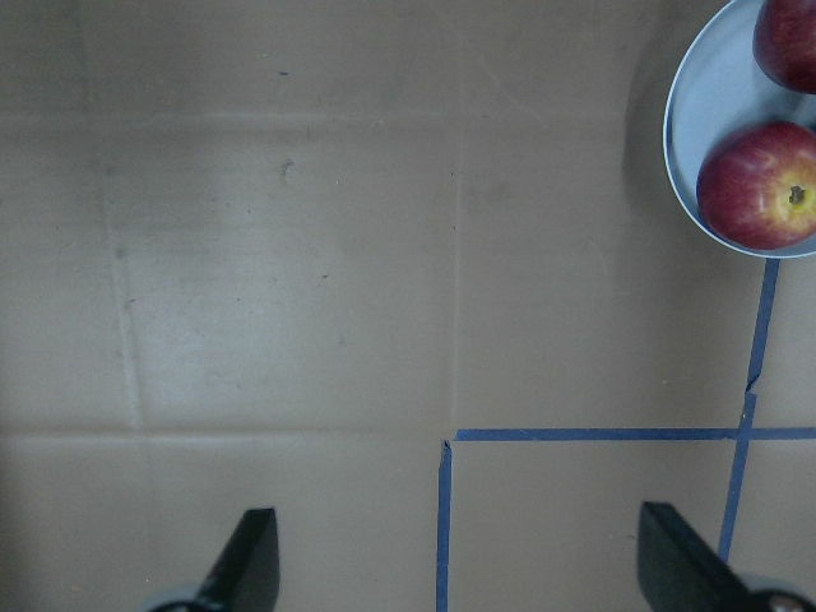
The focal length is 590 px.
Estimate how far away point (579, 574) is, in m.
0.501
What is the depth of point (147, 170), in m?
0.408
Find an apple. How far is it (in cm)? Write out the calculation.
Pixel: (757, 172)
Endpoints: (756, 125), (756, 247)
Size in the image = 247 - 125 = 122 px
Actual size: about 7.5 cm
Depth = focal length * actual size / size in the image = 590 * 7.5 / 122 = 36.3 cm
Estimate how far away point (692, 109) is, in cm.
39.4
